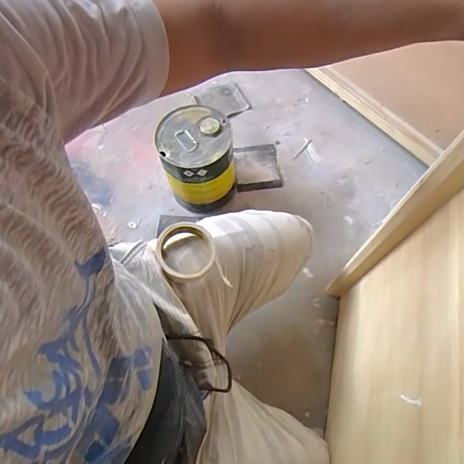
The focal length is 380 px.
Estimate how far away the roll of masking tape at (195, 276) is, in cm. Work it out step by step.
Edge pixels: (186, 221), (186, 283)
Physical size ≈ 9.4 cm
Size in pixels = 283 − 221 = 62 px
Distance from the camera = focal length × physical size ÷ size in pixels = 380 × 9.4 ÷ 62 = 57.6 cm
